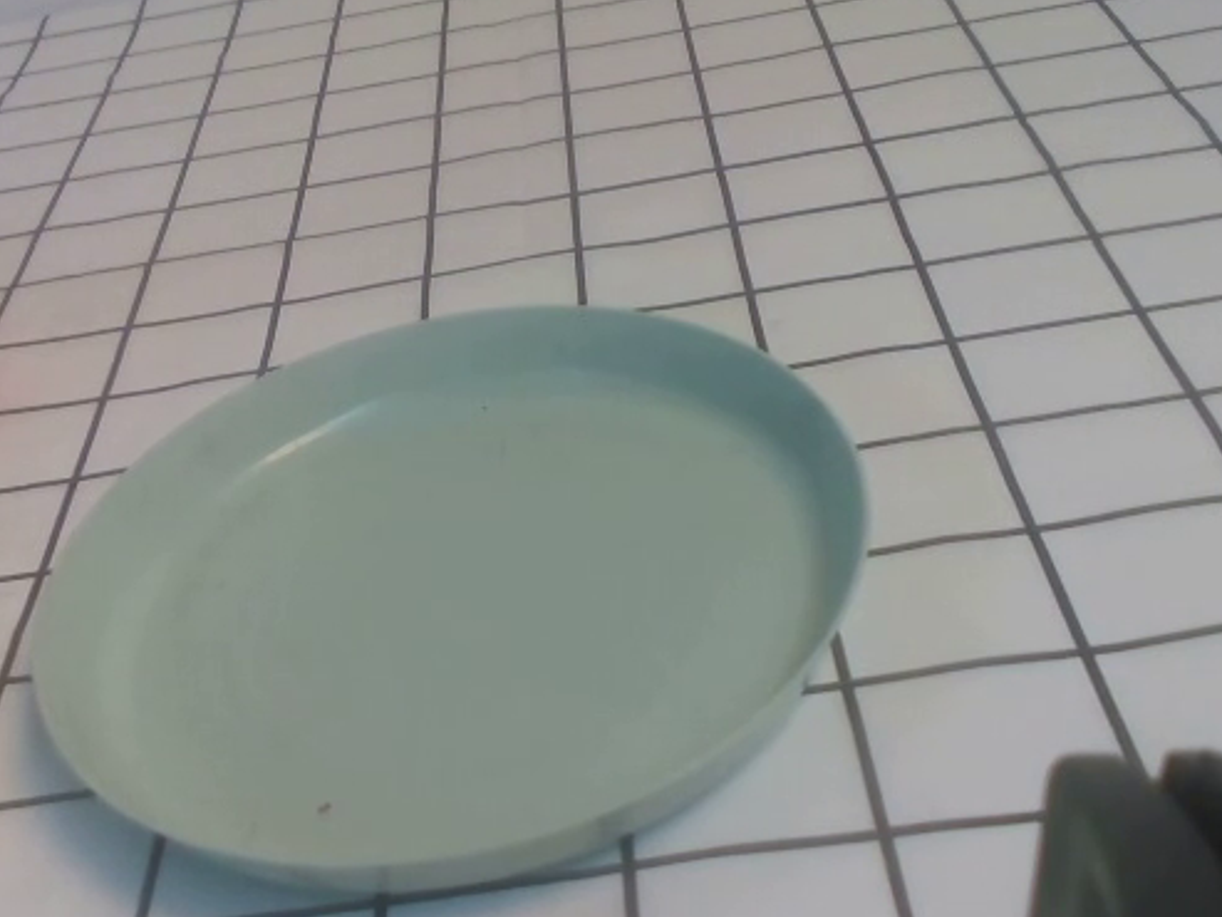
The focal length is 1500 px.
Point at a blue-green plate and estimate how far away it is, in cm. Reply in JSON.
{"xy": [444, 588], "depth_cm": 37.3}
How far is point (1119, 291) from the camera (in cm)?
43.8
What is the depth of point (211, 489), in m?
0.409
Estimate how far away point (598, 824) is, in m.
0.293
